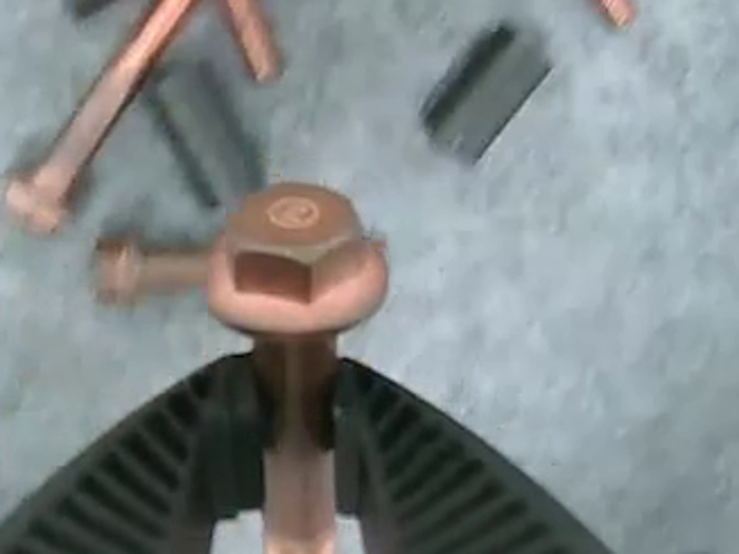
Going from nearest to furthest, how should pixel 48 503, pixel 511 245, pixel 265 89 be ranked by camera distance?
pixel 48 503
pixel 265 89
pixel 511 245

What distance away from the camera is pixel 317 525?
12.9 centimetres

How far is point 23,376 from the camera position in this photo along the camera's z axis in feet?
0.841

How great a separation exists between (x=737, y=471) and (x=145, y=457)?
0.243 metres

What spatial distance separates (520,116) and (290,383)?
0.562ft

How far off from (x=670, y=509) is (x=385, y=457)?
22.1 centimetres

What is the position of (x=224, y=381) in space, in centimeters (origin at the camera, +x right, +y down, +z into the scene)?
(-1.7, 1.2, 12.2)

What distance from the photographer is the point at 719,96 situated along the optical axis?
0.289 m

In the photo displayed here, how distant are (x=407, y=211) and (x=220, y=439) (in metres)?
0.167

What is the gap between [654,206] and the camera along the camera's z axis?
0.952 ft

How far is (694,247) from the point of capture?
0.968ft

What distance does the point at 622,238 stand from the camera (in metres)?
0.289

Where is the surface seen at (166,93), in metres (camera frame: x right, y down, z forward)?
(-0.049, -0.044, 0.242)

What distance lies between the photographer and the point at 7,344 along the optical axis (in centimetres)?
25.4

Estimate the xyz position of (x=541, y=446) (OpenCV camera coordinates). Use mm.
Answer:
(49, 48, 294)

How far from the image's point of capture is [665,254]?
0.293 metres

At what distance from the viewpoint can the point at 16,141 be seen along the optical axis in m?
0.247

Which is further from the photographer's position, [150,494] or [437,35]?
[437,35]

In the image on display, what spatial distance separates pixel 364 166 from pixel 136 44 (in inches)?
2.62

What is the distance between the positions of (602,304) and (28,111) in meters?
0.163

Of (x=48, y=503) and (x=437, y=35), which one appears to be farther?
(x=437, y=35)

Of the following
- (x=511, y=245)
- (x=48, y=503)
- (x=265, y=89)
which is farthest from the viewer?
(x=511, y=245)

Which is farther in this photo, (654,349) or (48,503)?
(654,349)
